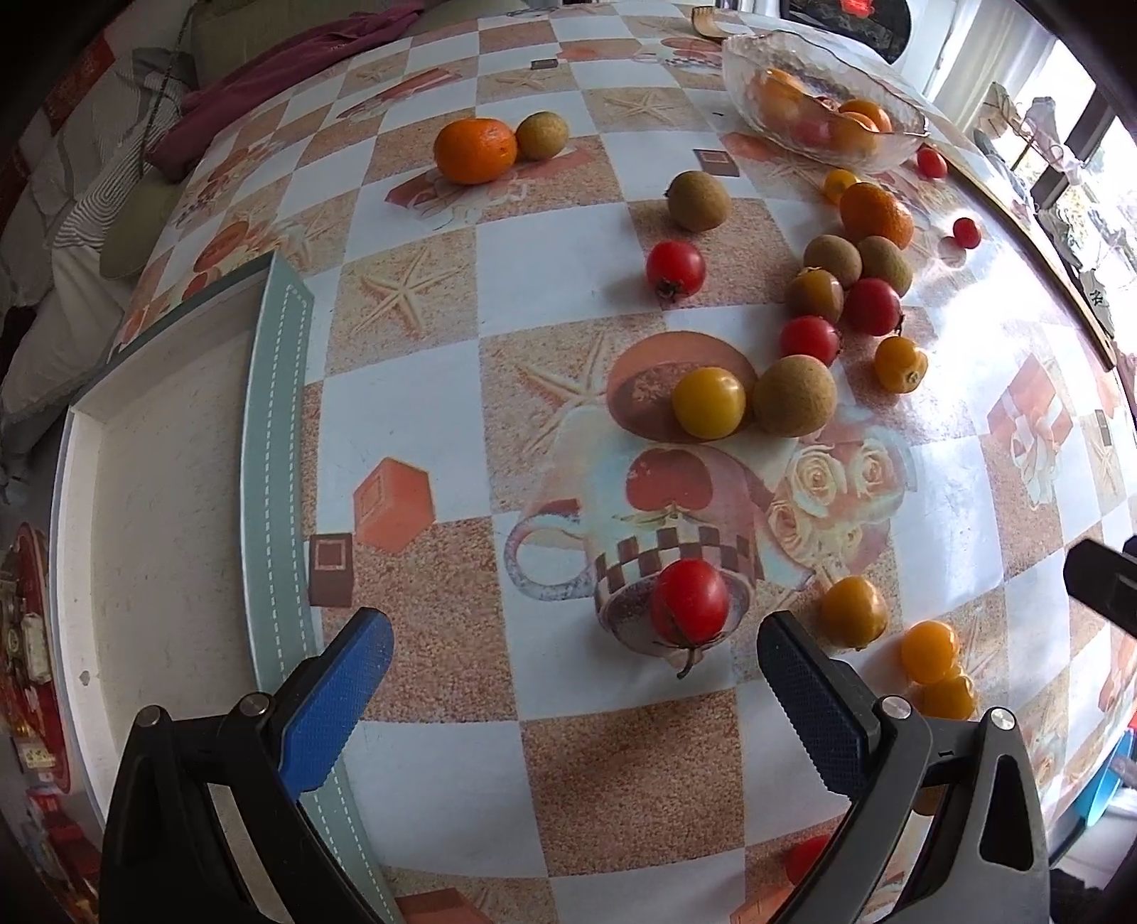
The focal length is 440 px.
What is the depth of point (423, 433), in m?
0.14
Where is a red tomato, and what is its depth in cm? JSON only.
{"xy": [689, 601], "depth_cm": 10.5}
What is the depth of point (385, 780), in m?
0.11
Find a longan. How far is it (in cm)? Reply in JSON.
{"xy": [793, 395], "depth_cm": 11.5}
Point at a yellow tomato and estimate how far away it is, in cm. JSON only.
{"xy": [708, 401], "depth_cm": 11.9}
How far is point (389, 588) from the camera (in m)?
0.13
